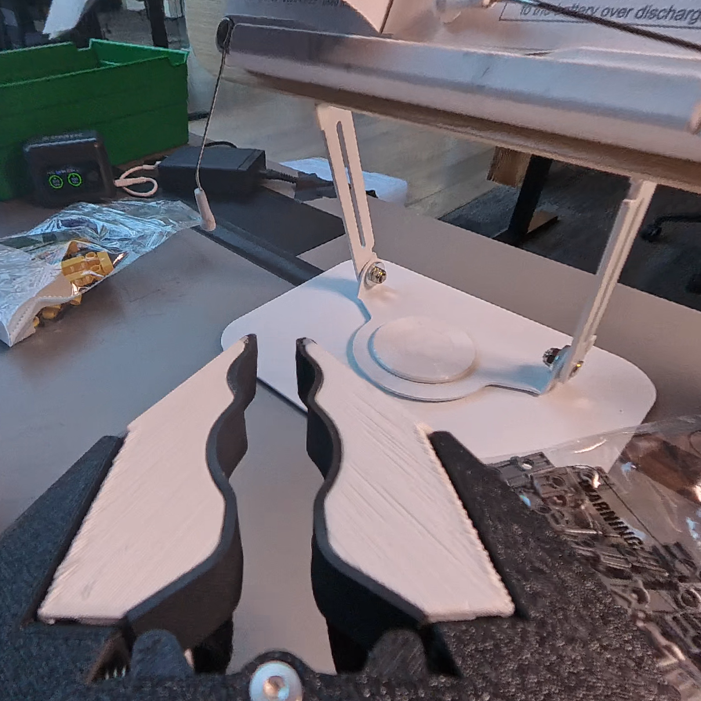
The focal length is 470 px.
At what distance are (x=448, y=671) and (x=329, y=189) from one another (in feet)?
1.687

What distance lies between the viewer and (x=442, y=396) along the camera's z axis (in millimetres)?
269

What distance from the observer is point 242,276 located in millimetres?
374

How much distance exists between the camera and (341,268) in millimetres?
385

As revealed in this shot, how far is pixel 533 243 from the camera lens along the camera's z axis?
2.058m

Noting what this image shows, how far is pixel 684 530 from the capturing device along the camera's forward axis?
0.205 m

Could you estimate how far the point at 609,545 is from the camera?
0.197 meters

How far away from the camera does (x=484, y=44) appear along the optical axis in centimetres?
15.8

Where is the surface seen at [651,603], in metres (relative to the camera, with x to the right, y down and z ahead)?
(0.105, 0.092, 0.179)

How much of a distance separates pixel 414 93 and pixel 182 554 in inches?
6.43

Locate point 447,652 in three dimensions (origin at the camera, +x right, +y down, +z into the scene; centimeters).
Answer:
(1.2, 3.9, 5.9)

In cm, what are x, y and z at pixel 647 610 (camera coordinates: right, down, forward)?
(10.3, 9.4, 17.7)

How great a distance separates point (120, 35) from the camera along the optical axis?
4.027 metres

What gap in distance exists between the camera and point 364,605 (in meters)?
0.067
